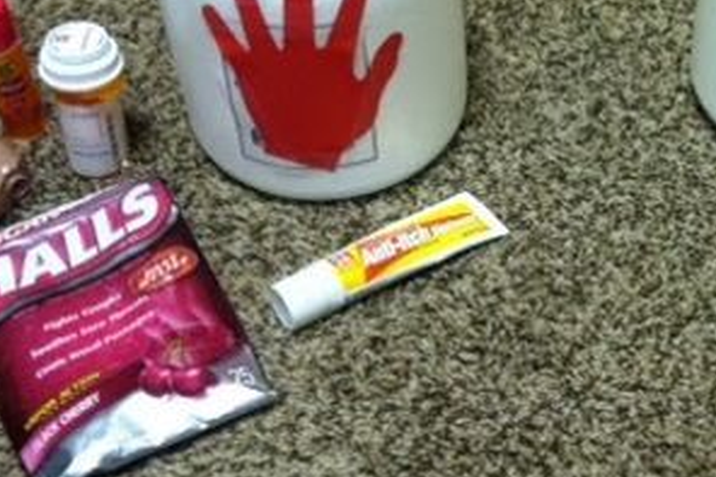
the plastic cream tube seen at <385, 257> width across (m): 0.03
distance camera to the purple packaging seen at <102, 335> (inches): 46
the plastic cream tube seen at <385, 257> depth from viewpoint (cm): 122
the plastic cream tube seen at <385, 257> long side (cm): 12
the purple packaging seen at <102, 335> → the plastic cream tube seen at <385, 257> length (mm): 146
